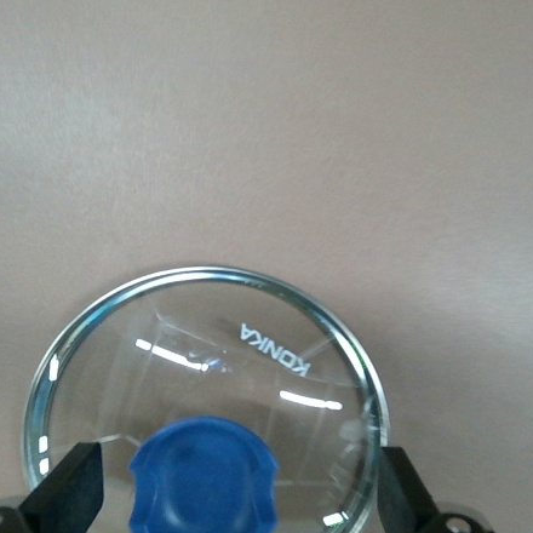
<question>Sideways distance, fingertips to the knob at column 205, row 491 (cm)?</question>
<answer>For the knob at column 205, row 491: 1.5 cm to the left.</answer>
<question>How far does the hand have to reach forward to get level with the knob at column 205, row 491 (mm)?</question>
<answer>15 mm along the approach axis.</answer>
